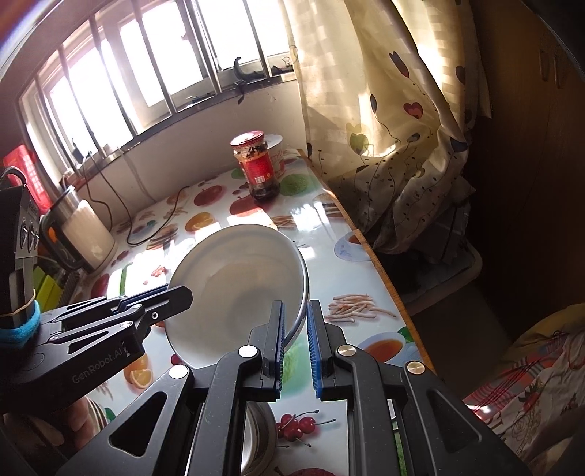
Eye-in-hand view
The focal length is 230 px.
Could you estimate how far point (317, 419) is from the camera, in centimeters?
I'd say 17.9 cm.
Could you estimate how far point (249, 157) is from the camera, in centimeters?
I'd say 38.3 cm.
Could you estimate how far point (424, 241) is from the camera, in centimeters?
I'd say 55.5 cm.
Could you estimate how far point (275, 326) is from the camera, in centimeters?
I'd say 9.8 cm.
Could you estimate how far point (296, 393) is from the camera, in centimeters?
I'd say 20.4 cm.
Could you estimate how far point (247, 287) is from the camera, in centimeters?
I'd say 17.6 cm.
